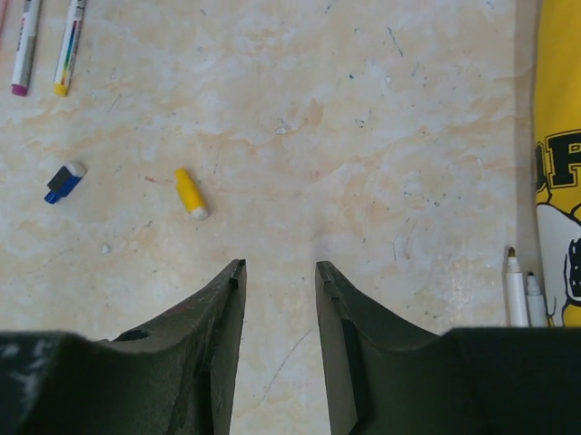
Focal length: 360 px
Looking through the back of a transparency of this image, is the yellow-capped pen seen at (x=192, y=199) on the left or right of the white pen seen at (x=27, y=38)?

left

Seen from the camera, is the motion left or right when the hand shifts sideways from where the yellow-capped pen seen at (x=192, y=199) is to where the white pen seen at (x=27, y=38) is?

left

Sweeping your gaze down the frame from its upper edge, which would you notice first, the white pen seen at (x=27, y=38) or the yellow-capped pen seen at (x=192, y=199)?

the white pen

